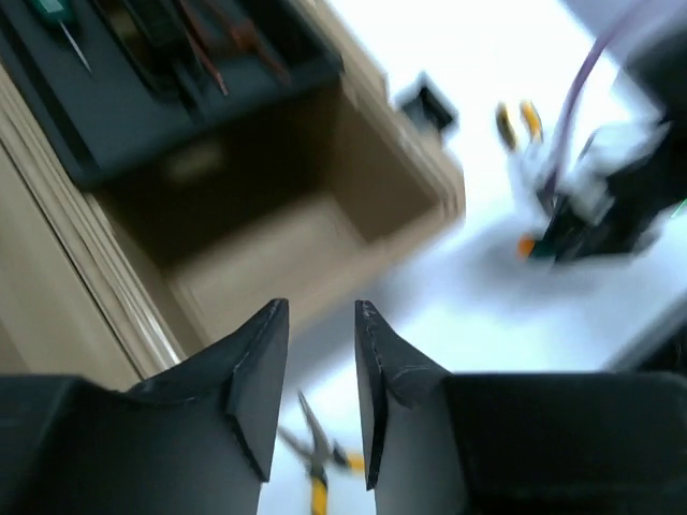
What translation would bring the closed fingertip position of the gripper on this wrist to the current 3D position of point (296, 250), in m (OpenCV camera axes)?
(-0.035, -0.028, 0.297)

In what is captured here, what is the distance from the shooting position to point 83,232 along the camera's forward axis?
0.809 feet

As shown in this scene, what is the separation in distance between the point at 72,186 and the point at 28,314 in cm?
8.4

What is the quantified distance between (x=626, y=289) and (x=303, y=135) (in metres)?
0.431

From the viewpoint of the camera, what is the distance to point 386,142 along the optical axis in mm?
323

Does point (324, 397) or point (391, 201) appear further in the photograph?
point (324, 397)

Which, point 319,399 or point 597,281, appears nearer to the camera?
point 319,399

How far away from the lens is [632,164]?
32.9cm

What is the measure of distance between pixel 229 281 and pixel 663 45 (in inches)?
15.37

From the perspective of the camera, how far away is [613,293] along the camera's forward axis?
508mm

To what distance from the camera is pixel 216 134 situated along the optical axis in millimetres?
303

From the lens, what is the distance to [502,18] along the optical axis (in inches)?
23.82

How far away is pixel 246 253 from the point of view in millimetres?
436

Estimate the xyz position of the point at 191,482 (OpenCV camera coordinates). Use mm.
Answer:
(-23, 35, 66)

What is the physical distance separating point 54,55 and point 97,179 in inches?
5.79

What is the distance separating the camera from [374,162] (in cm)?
35.3

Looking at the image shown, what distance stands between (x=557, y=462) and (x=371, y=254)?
0.819ft

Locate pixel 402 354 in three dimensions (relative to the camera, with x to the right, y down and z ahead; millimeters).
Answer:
(15, 22, 98)

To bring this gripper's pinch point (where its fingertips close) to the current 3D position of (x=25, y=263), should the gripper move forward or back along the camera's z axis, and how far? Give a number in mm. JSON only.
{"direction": "forward", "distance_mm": 72}

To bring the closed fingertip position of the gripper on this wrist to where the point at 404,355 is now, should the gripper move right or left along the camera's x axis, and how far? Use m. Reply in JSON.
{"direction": "right", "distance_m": 0.021}

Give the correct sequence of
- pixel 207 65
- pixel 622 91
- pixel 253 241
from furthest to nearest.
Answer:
pixel 622 91 → pixel 253 241 → pixel 207 65

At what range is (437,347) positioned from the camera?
449 millimetres

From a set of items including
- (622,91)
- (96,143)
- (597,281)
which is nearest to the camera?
(96,143)

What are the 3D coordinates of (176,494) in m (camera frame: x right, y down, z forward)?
(-0.023, 0.034, 0.062)

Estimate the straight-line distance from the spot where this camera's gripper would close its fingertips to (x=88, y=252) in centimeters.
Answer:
16.9

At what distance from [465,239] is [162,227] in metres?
0.333
